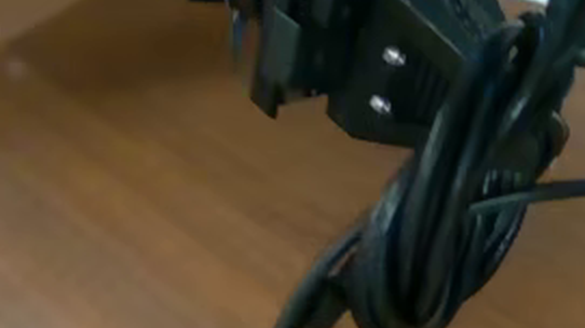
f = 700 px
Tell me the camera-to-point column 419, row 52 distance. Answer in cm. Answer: around 24.6 centimetres
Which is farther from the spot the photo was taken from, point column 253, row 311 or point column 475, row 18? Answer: point column 253, row 311
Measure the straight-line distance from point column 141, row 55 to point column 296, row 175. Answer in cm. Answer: around 33.1 centimetres
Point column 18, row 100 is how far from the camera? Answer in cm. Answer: around 89.9 centimetres
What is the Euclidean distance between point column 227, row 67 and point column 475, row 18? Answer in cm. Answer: around 61.5 centimetres
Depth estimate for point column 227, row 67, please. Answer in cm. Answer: around 84.7 centimetres
